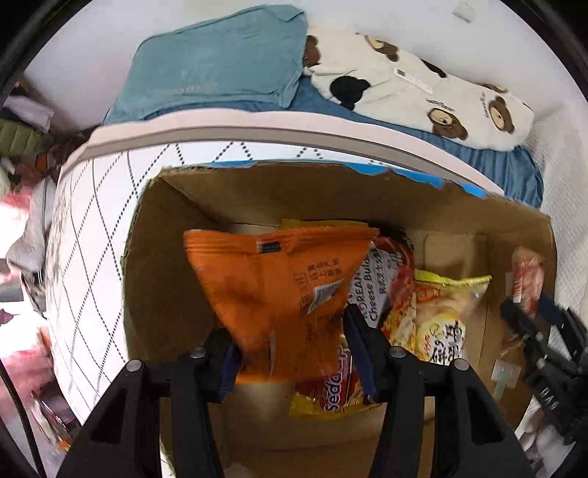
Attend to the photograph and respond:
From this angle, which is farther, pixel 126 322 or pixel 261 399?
pixel 261 399

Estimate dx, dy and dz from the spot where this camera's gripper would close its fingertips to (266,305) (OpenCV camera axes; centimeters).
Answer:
(-1.1, -1.3, -4.3)

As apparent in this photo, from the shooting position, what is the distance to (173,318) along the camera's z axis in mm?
108

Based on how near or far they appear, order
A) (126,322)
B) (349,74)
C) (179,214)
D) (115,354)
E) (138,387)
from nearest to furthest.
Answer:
1. (138,387)
2. (126,322)
3. (179,214)
4. (115,354)
5. (349,74)

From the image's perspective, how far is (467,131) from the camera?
0.537 metres

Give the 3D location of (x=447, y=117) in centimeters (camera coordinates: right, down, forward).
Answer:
(52.0, -44.9, 54.0)

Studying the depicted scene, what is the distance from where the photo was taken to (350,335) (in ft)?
0.312

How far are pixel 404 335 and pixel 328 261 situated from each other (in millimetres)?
116

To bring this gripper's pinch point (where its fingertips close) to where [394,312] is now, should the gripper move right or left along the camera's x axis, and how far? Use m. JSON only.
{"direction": "right", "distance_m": 0.076}

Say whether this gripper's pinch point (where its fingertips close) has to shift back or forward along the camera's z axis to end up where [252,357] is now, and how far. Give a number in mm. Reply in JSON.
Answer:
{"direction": "back", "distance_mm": 40}

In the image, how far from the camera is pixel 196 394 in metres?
0.055

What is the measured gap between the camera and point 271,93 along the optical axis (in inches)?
22.39

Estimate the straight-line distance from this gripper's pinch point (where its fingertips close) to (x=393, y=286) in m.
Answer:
0.081

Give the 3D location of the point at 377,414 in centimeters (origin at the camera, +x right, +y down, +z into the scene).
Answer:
(8.7, 17.3, 17.8)

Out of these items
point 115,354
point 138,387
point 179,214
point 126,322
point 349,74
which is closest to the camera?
point 138,387

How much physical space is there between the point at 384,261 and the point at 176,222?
0.145 metres

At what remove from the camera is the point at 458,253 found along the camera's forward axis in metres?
0.200

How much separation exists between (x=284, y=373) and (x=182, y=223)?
0.097 metres

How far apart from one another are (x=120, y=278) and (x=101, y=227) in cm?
5.9

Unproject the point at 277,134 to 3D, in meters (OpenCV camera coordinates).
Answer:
(-0.016, -0.108, 0.192)

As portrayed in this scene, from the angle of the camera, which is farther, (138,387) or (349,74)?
(349,74)

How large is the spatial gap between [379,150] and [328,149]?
0.053 metres

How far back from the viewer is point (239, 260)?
8.2 cm

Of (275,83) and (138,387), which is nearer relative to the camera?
(138,387)

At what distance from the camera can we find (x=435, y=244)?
0.652ft

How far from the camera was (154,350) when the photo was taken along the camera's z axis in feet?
0.288

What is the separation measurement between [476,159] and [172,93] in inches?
43.54
